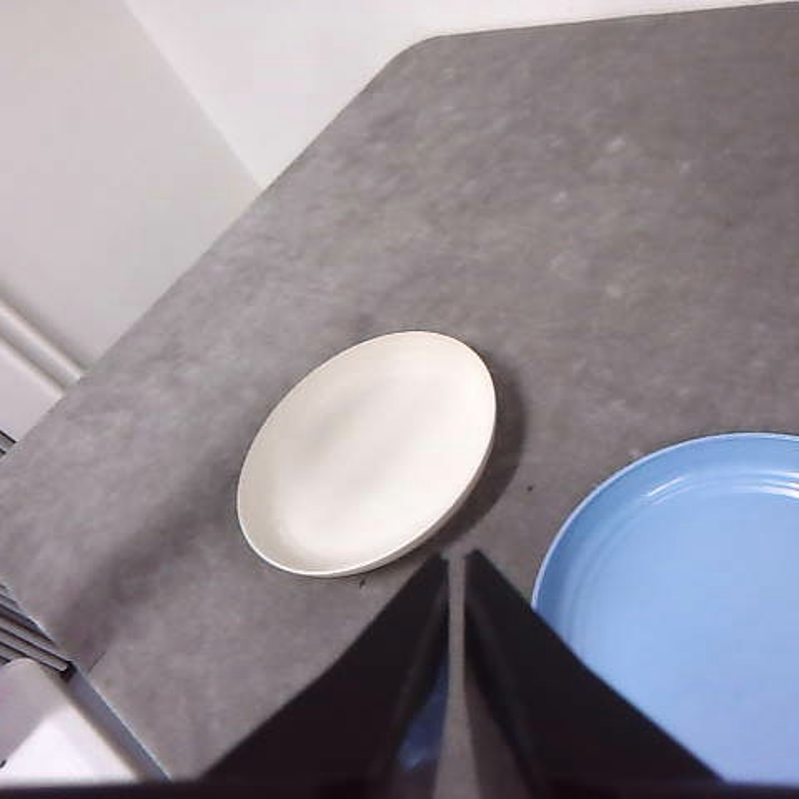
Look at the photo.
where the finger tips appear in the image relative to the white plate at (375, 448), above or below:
below
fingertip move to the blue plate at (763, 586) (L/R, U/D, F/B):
right: 14.8 cm / down: 14.4 cm / forward: 20.0 cm
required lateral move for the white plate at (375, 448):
left
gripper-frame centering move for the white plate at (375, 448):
left: 5.5 cm / down: 15.6 cm
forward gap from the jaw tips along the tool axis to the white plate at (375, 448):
38.2 cm
